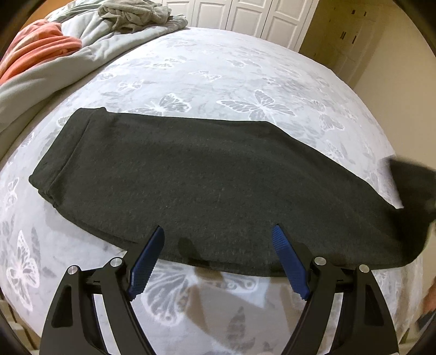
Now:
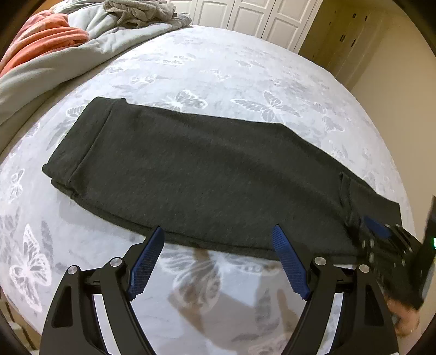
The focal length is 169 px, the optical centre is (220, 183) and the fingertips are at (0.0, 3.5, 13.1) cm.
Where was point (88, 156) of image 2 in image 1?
[66, 166]
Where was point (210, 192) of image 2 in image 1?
[177, 202]
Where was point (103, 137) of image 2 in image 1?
[81, 147]
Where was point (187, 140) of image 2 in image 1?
[160, 146]
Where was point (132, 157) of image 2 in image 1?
[104, 167]
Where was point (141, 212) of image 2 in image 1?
[107, 222]
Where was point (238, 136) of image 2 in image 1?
[215, 136]
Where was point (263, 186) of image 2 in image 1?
[238, 190]
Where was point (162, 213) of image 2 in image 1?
[125, 224]
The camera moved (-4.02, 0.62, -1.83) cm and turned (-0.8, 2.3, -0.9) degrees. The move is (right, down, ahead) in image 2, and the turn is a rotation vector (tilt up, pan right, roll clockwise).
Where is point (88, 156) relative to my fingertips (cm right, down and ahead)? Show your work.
In image 1: (66, 166)
Lens distortion: too large to triangulate
Depth ≈ 15.3 cm
Right of the camera ≈ -15.7 cm
Down from the camera ≈ -3.2 cm
Offset = (right, down, depth) - fingertips = (-15.7, -3.2, 15.3) - (0.0, 3.5, 13.1) = (-15.7, -6.7, 2.2) cm
Would the fingertips close on that exact spot? no
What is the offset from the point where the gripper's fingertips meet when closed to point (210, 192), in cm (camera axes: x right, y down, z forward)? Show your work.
In image 1: (177, 202)
Lens distortion: small
Without the rotation = (177, 202) rotated by (0.8, -2.3, 0.9) degrees = (169, 199)
Shift in x = 169 - 210 = -41 px
Pixels from centre = 169 - 220 = -51 px
Depth = (focal length * move right - pixels from centre * move ahead) / shift = (169 * (-4.02) - (-51) * (-1.83)) / (-41) = (-679.38 - 93.33) / (-41) = -772.71 / (-41) = 18.8 cm
Right of the camera = (x - centre x) * depth / focal length = (210 - 220) * 18.8 / 169 = -1.1 cm
Down from the camera = (y - centre y) * depth / focal length = (192 - 183) * 18.8 / 169 = 1.0 cm
Offset = (right, down, depth) - fingertips = (-1.1, 1.0, 18.8) - (0.0, 3.5, 13.1) = (-1.1, -2.5, 5.7) cm
Would the fingertips close on that exact spot? no
